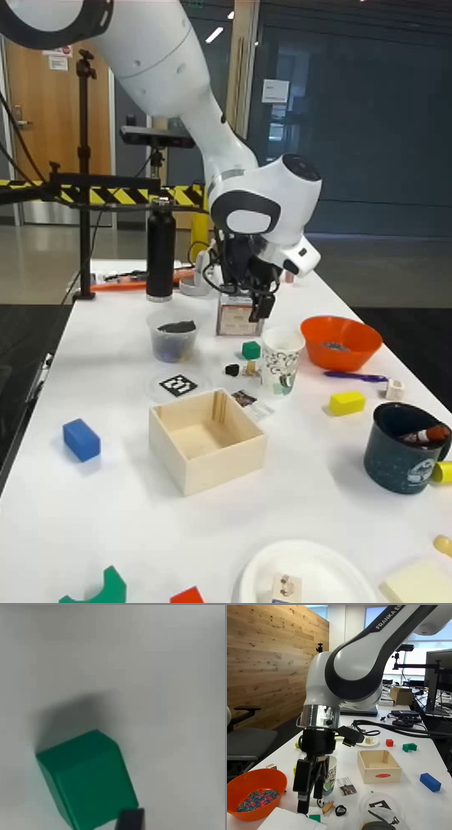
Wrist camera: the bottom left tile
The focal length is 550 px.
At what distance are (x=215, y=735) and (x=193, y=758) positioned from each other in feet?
0.052

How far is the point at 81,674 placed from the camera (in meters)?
0.241

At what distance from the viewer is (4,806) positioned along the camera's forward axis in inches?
9.55

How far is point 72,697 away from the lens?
9.53 inches

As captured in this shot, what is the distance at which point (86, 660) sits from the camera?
9.47 inches

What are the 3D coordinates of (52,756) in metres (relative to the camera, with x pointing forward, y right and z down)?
(0.234, -0.025, 0.017)

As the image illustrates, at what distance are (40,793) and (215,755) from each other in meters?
0.089

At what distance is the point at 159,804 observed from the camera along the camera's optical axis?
0.884 feet

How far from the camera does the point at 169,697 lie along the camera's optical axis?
0.258 metres

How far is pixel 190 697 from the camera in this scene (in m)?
0.262

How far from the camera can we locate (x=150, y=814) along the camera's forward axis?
0.269 metres

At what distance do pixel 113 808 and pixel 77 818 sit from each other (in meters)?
0.015

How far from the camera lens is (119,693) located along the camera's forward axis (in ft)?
0.817

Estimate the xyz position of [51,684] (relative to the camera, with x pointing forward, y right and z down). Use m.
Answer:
(0.237, -0.025, -0.014)

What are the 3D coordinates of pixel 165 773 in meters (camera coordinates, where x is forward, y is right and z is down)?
(0.267, 0.026, 0.028)
